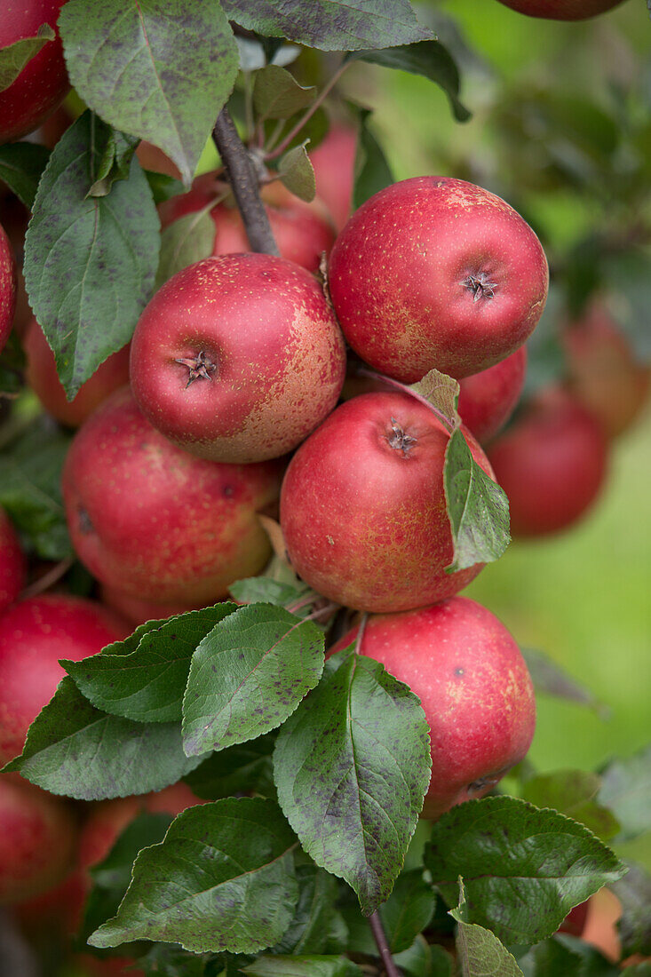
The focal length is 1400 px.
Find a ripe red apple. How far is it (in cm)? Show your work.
Location: (458, 693)
Opposite edges: (424, 608), (496, 782)
Apparent size = sqrt((496 - 424)^2 + (782 - 608)^2) = 188 px
Physical size: about 6.2 cm
Distance from the camera = focal length * physical size / apparent size = 1400 * 6.2 / 188 = 46.2 cm
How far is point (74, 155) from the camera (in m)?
0.459
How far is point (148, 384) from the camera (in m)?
0.450
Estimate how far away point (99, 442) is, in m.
0.503
